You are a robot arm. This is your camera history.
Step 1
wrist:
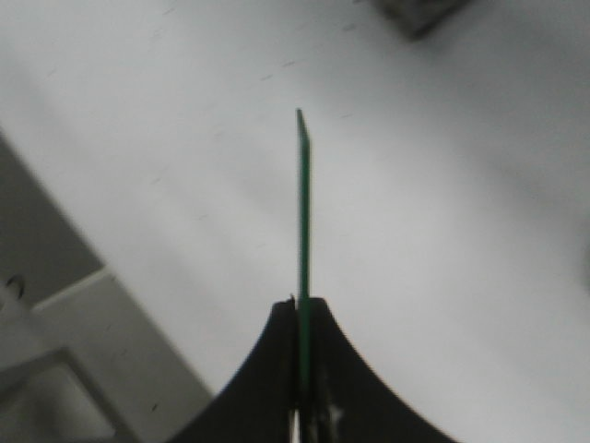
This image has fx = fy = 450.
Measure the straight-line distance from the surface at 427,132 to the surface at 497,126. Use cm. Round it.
3 cm
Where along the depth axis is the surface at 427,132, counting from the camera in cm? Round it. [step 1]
23 cm
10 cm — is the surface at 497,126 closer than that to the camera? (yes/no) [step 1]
No
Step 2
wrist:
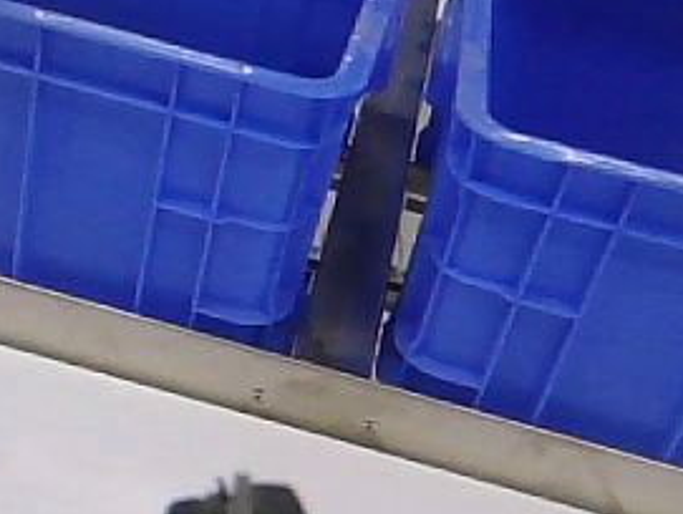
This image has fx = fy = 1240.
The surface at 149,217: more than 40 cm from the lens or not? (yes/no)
Yes
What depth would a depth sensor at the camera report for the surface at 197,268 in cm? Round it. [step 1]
27 cm
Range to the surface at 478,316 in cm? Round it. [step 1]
22 cm
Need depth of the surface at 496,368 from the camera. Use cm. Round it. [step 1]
22 cm
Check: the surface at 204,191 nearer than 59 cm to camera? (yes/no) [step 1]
Yes
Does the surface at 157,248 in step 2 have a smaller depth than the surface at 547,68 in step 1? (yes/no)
No
